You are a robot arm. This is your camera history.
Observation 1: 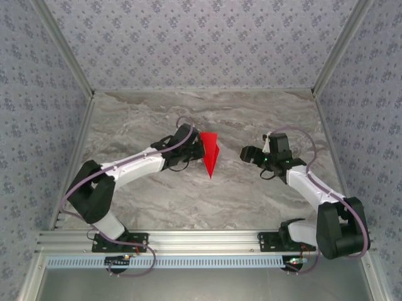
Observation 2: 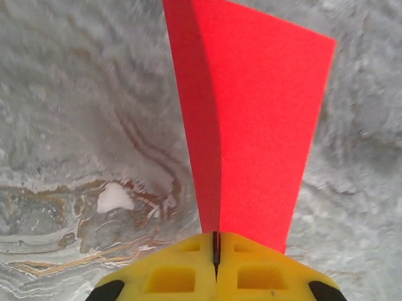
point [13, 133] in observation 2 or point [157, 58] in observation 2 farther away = point [157, 58] in observation 2
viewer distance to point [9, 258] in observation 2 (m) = 0.158
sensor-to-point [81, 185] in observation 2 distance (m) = 0.175
